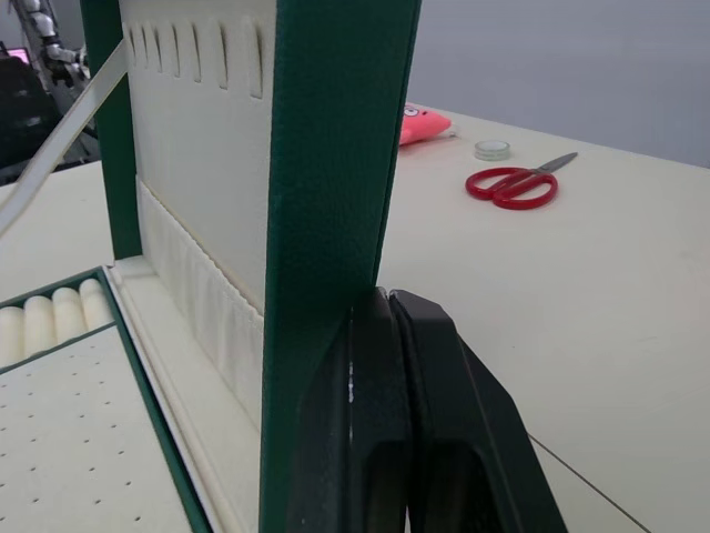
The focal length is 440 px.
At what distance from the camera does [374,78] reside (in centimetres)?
7.5

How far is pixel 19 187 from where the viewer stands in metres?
0.202

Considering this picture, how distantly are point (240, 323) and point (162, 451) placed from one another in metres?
0.059

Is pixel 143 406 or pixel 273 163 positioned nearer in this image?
pixel 273 163

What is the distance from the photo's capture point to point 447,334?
0.072m

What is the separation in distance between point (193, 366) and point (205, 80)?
112mm

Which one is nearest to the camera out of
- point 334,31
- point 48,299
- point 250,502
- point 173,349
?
point 334,31

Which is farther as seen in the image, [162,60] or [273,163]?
[162,60]

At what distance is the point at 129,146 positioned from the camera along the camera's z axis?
0.240 m

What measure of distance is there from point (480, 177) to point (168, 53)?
0.374 metres

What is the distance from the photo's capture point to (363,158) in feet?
0.261

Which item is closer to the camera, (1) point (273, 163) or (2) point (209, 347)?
(1) point (273, 163)

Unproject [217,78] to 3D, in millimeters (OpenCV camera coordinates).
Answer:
(-42, -59, 134)

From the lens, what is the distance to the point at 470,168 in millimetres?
507

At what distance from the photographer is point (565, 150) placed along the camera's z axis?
526 mm

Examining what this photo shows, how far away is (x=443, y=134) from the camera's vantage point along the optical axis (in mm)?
616

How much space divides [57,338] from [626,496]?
28.5cm

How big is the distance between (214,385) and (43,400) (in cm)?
8.1

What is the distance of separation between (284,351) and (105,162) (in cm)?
21.2

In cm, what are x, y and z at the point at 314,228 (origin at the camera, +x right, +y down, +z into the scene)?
(-0.7, -0.7, 8.0)

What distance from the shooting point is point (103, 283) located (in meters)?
0.252

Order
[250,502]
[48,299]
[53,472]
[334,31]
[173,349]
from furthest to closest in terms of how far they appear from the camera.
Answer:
[48,299]
[173,349]
[53,472]
[250,502]
[334,31]

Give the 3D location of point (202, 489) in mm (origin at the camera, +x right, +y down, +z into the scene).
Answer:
(-48, 71, 138)
